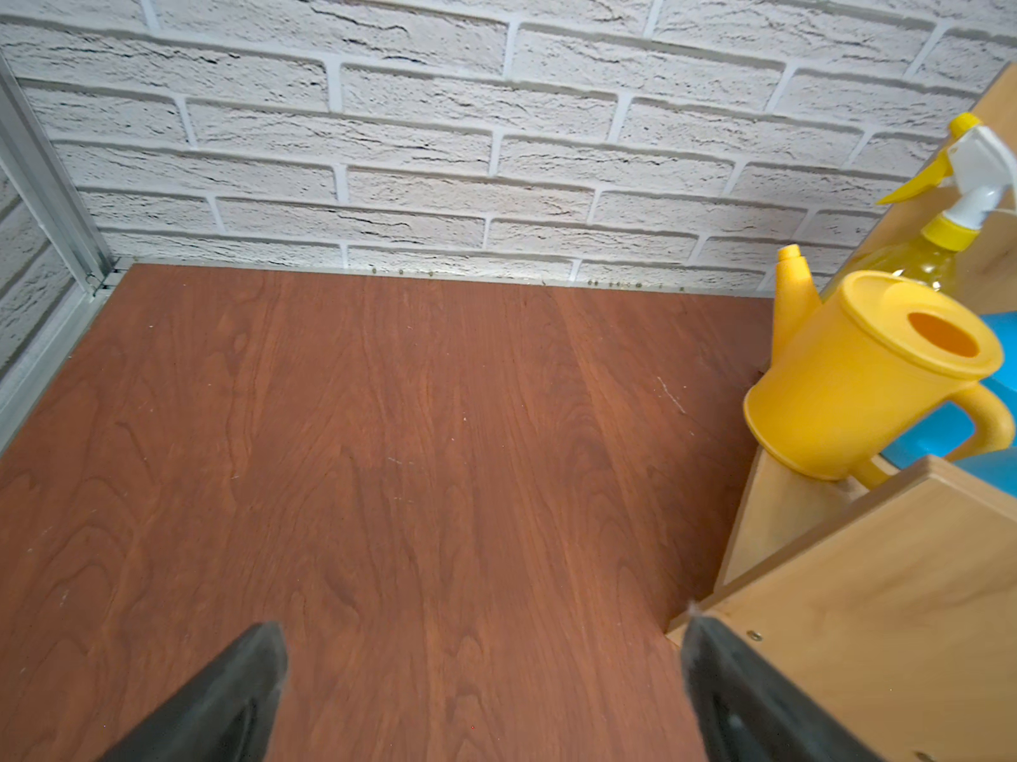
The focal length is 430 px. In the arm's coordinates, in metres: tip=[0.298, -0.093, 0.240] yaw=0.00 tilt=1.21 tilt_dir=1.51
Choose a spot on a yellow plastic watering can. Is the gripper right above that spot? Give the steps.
Yellow plastic watering can: pixel (888, 350)
Where the gripper would land: (438, 744)
Offset right in the picture ≈ 0.254 m
Offset up in the picture ≈ 0.165 m
Picture right, in the arm's axes = (cos(yaw), sin(yaw)) = (cos(0.00), sin(0.00)) = (1.000, 0.000)
Picture up, in the arm's axes = (-sin(yaw), cos(yaw)) = (0.000, 1.000)
Move = offset right × picture right + offset up × picture up = 0.254 × (1.000, 0.000) + 0.165 × (0.000, 1.000) = (0.254, 0.165) m
New position = tip + move = (0.298, -0.093) + (0.254, 0.165) = (0.552, 0.072) m
Distance to move = √(0.254² + 0.165²) = 0.303 m
Lined up (within 0.02 m)? 0.303 ≥ 0.02, so no
